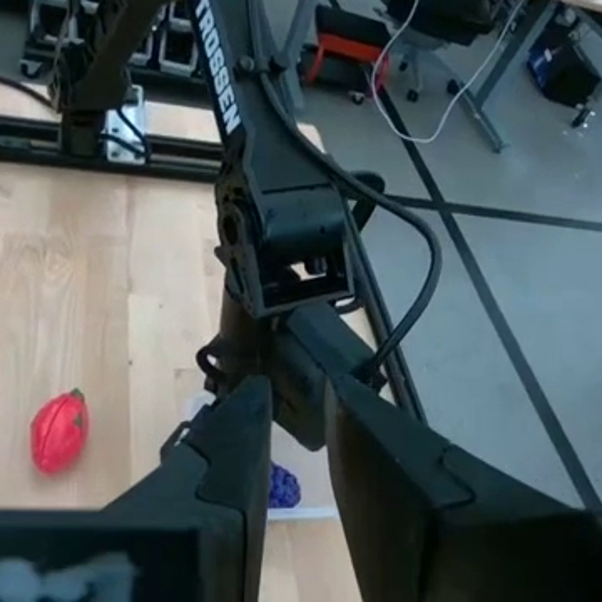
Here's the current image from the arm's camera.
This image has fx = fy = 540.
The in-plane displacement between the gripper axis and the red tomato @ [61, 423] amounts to 16.9 cm left and 20.5 cm down.
